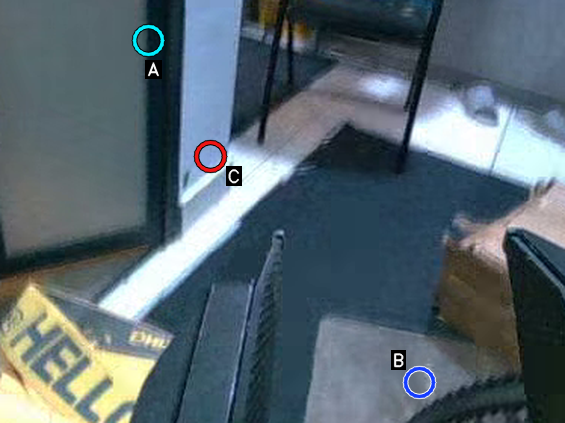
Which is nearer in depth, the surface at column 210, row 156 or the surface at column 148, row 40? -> The surface at column 148, row 40 sits closer.
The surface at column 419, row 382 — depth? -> Approximately 39.1 inches.
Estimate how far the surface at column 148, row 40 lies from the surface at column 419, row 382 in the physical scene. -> The distance is about 28.0 inches.
